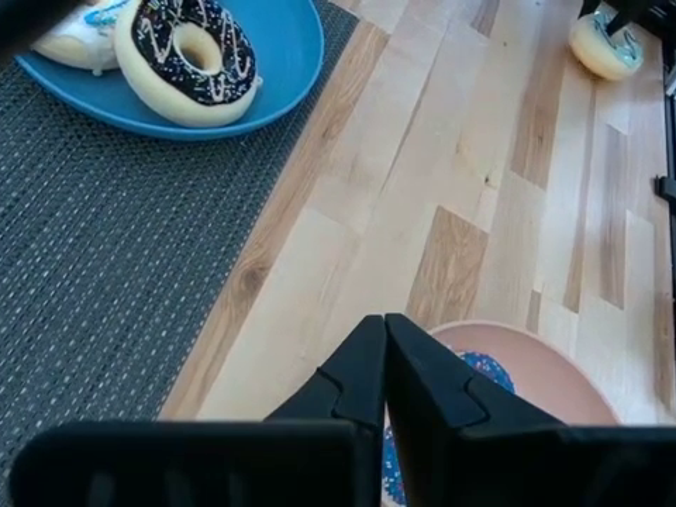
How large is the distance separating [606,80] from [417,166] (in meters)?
0.31

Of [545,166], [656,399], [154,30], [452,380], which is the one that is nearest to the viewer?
[452,380]

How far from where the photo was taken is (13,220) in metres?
0.23

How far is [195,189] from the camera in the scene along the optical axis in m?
0.28

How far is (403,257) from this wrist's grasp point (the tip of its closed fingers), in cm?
20.2

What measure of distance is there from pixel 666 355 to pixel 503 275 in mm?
160

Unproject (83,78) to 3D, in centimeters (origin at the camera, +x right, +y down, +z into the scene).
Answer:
(-14.8, -10.2, 26.7)

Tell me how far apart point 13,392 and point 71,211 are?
94 millimetres

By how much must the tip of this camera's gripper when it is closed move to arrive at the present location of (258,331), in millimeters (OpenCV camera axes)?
(-56, 23, 144)

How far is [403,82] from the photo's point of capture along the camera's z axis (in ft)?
1.25

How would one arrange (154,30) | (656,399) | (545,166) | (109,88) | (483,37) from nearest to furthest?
(154,30)
(109,88)
(656,399)
(545,166)
(483,37)

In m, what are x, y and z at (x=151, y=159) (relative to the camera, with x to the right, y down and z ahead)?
(-0.111, -0.056, 0.273)

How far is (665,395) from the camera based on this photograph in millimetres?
339

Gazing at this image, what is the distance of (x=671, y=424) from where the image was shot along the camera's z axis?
0.33 m

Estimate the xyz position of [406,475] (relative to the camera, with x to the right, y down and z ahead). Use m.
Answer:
(0.013, 0.041, 0.083)

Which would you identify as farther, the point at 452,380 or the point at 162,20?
the point at 162,20

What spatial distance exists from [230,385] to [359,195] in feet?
0.50

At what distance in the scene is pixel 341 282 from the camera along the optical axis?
0.930ft

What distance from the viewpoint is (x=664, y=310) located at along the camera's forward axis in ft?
1.24

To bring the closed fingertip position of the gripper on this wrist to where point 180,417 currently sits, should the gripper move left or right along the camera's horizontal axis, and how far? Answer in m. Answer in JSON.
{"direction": "left", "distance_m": 0.089}

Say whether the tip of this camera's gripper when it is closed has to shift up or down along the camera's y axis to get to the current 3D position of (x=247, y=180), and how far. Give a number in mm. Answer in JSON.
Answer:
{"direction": "up", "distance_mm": 66}

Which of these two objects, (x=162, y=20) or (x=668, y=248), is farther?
(x=668, y=248)

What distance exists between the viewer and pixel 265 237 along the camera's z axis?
278mm

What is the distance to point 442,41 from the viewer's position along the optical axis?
0.42 metres

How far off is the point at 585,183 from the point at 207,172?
33.1cm

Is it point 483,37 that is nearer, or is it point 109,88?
point 109,88

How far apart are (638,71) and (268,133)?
1.586 feet
